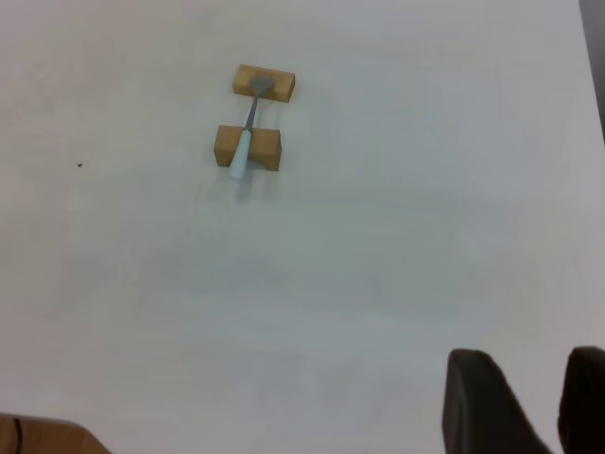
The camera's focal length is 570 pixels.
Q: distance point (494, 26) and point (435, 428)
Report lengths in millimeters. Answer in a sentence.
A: Point (494, 26) and point (435, 428) are 465 mm apart.
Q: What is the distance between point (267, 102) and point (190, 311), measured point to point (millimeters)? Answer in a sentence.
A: A string stretched from point (267, 102) to point (190, 311) would measure 247 mm.
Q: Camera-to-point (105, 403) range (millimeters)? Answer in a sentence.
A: In this image, the depth of point (105, 403) is roughly 463 mm.
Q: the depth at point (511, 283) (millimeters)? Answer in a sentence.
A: The camera is separated from point (511, 283) by 511 mm.
